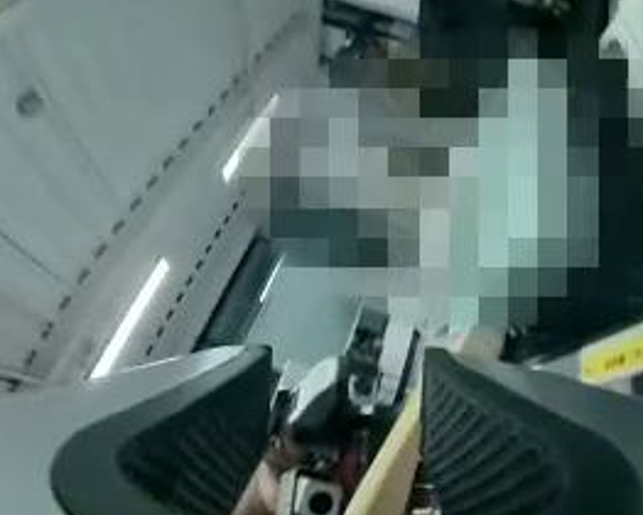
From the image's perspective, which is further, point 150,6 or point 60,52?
point 150,6

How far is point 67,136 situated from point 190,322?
2.870m

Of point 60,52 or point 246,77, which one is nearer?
point 60,52

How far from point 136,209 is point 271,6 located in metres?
2.534

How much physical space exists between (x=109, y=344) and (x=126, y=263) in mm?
654

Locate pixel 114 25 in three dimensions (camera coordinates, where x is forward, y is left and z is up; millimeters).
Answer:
(1821, 1321, 1356)

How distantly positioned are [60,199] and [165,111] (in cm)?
111.3

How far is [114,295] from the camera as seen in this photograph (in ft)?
9.978

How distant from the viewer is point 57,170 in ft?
6.579

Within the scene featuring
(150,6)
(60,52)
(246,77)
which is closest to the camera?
(60,52)

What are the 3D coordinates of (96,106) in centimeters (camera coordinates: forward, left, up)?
(205.1, 147.1, 90.3)

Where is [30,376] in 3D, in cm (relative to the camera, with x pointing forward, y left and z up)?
(231.5, 204.8, -93.6)

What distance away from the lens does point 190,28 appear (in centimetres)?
245.7

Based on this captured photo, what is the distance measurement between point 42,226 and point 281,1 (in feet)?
10.804

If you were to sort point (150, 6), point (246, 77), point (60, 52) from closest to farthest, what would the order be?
point (60, 52)
point (150, 6)
point (246, 77)

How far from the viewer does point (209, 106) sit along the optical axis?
3321 millimetres

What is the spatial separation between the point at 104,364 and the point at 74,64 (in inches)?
87.22

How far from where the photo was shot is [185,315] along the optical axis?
4.391 m

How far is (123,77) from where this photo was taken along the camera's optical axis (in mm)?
2142

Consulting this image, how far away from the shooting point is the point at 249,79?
356.9 cm

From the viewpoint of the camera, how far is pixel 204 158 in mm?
3357

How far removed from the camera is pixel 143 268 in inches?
129.60
